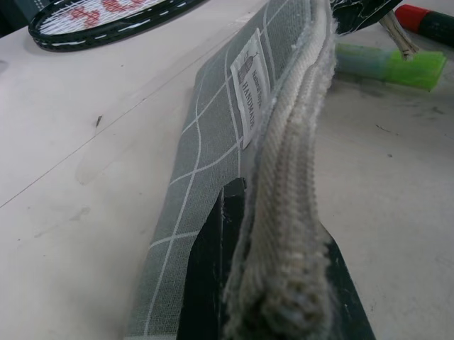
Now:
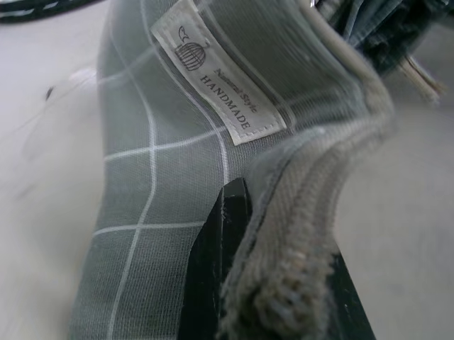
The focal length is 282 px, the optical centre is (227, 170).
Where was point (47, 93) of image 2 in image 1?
[98, 119]
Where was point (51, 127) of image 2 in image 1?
[102, 155]
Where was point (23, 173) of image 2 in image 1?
[77, 198]
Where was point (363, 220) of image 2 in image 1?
[391, 269]
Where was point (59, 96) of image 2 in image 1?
[109, 125]
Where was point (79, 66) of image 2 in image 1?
[126, 96]
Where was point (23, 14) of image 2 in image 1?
[78, 45]
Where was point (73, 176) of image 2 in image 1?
[123, 204]
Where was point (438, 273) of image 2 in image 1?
out of view
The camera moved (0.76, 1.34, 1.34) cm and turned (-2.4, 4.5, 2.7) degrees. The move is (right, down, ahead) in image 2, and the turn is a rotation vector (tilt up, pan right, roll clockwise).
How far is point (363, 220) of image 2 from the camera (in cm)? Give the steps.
Match in image 1: (391, 269)
Lens distortion: small
Corrected for the turn = (391, 269) rotated by (2.4, -4.5, -2.7) degrees = (365, 245)
Disparity in y = 245 - 220 = 25 px
Pixels from centre = 245 - 170 = 75 px
Depth = (focal length * move down - pixels from centre * move ahead) / disparity = (282 * 1.34 - 75 * 1.34) / 25 = (377.88 - 100.5) / 25 = 277.38 / 25 = 11.1 cm
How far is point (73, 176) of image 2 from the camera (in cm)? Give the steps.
Match in image 1: (123, 204)
Lens distortion: small
Corrected for the turn = (123, 204) rotated by (2.4, -4.5, -2.7) degrees = (99, 199)
Disparity in x = 99 - 73 = 26 px
Pixels from centre = 99 - 227 = -128 px
Depth = (focal length * move right - pixels from centre * move ahead) / disparity = (282 * 0.76 - (-128) * 1.34) / 26 = (214.32 - (-171.52)) / 26 = 385.84 / 26 = 14.8 cm
